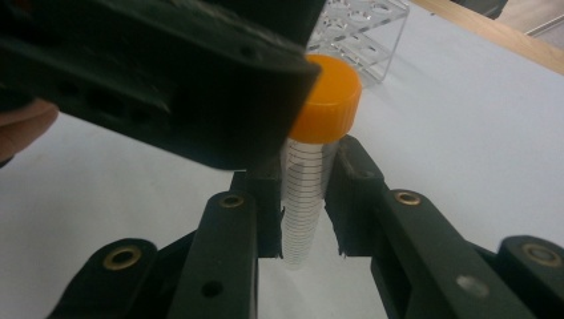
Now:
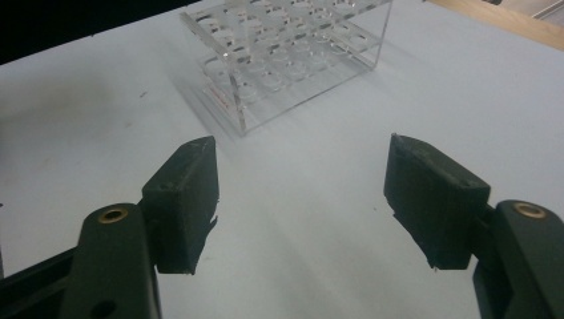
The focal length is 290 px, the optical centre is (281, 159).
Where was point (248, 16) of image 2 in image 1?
hidden
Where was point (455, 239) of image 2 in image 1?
on the gripper
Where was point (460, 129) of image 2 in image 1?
[467, 150]
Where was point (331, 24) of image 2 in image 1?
[346, 36]
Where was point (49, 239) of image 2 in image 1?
[41, 245]
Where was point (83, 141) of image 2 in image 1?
[79, 139]
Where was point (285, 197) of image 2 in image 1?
hidden
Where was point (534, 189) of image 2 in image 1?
[537, 216]
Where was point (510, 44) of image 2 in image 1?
[515, 65]
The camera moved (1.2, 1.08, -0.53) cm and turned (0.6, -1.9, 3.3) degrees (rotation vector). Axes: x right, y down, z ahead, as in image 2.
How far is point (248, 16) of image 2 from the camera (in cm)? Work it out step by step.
Match in image 1: hidden, so can't triangulate
Estimated depth ≈ 22.1 cm
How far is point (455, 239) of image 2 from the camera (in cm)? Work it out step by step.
Match in image 1: it moves with the camera, so can't triangulate
Estimated depth ≈ 7.5 cm
